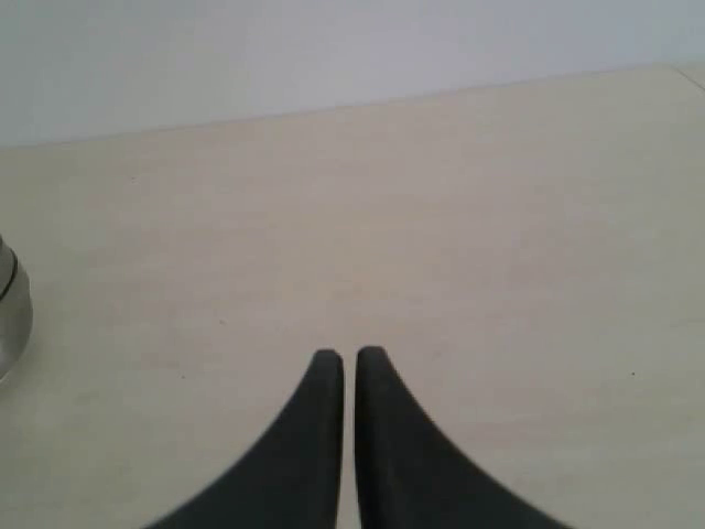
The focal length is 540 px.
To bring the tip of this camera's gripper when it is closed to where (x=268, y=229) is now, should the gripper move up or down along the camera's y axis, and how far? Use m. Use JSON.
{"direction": "up", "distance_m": 0.043}

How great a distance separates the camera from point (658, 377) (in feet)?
1.009

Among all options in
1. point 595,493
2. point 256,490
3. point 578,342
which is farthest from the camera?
point 578,342

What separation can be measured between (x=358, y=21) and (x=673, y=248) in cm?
39.6

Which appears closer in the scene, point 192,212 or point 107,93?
point 192,212

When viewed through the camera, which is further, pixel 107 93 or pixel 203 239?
pixel 107 93

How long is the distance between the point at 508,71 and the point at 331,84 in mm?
211

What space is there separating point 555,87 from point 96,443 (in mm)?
578

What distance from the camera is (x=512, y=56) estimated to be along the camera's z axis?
63.8 centimetres

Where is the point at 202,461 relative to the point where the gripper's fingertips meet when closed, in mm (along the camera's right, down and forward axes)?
(-81, 88, 180)

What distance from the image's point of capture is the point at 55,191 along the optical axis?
57.6 cm

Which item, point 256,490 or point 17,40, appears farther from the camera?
point 17,40

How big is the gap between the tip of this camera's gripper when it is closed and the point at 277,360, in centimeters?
23.9

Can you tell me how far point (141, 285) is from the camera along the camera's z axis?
43.0 cm

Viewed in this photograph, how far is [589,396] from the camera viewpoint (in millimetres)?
303

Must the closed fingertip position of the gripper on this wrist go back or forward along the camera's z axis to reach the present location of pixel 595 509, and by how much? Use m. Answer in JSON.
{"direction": "forward", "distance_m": 0.135}

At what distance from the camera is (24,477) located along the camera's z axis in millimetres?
305

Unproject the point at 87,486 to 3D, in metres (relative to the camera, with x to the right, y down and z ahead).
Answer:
(-0.142, 0.132, 0.296)

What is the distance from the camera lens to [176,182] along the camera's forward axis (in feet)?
1.841

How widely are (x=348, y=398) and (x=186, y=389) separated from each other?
0.869ft

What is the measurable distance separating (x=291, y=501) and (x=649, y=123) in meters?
0.581

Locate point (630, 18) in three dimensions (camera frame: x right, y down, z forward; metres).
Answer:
(0.314, -0.252, 0.615)

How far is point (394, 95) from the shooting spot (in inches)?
26.04

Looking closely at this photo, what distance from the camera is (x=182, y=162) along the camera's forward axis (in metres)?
0.594

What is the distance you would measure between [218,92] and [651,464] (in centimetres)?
56.6

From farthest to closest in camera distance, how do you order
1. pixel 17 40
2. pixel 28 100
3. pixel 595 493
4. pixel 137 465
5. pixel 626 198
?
pixel 28 100 → pixel 17 40 → pixel 626 198 → pixel 137 465 → pixel 595 493

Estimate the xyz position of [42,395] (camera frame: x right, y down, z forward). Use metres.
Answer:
(-0.198, 0.098, 0.353)
